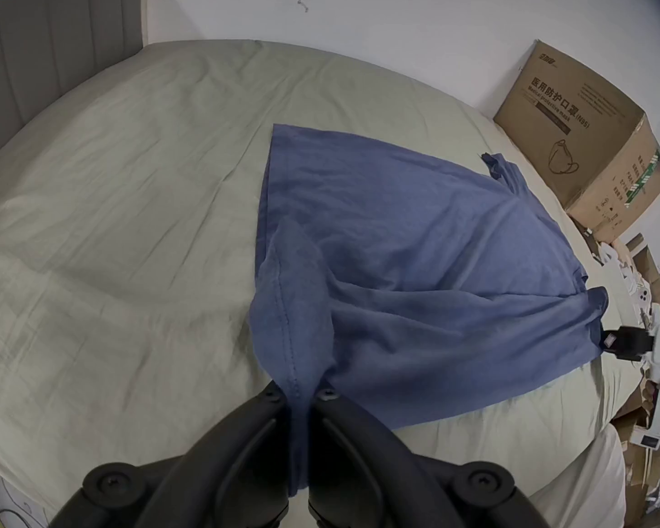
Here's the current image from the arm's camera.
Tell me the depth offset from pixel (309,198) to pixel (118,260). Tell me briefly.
Looks like -9.2cm.
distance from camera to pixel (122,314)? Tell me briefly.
Close to 14.1cm.
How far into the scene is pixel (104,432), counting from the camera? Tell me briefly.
Maybe 9.5cm.
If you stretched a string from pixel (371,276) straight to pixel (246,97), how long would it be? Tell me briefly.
That's roughly 36.3cm.
